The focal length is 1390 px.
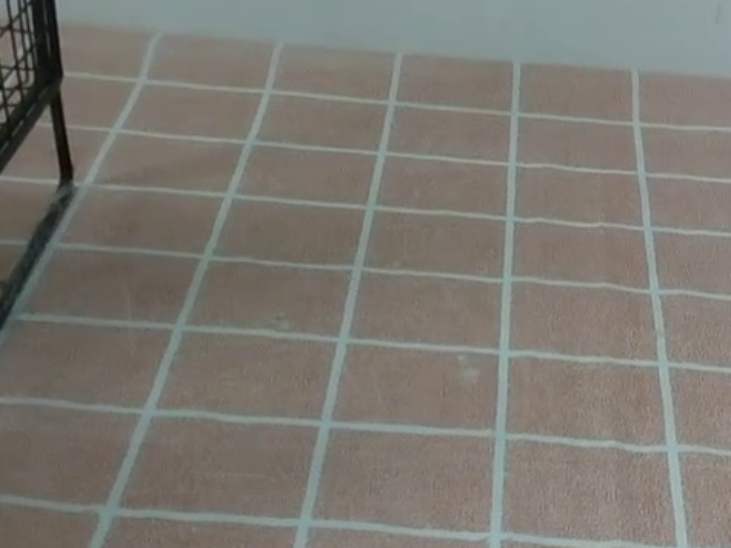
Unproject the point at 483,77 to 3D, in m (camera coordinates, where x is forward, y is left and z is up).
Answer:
(0.575, -0.049, 0.080)

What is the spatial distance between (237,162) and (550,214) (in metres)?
0.115

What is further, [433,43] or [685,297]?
[433,43]

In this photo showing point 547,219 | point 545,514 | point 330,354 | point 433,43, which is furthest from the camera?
point 433,43

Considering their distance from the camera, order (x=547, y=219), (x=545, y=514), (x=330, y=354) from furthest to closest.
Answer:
1. (x=547, y=219)
2. (x=330, y=354)
3. (x=545, y=514)

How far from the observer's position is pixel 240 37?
0.597 m

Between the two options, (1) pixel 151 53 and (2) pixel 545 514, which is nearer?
(2) pixel 545 514

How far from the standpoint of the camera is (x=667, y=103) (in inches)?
21.83

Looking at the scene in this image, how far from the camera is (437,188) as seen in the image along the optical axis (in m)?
0.498

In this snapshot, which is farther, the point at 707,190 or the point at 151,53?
the point at 151,53

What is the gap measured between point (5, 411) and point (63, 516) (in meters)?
0.048

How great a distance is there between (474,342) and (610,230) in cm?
8.3

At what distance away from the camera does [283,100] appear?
21.78 inches

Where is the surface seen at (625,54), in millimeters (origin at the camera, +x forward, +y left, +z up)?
(575, -108, 91)

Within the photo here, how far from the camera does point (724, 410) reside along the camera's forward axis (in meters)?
0.390

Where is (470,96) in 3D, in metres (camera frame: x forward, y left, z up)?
(0.558, -0.042, 0.071)

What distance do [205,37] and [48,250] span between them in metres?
0.167

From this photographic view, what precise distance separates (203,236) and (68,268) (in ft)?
0.147

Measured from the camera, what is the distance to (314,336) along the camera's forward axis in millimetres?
422

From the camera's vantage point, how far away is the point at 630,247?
466mm

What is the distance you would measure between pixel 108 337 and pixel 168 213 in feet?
0.236

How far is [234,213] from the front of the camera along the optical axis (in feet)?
1.583

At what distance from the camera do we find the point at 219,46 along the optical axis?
1.945ft
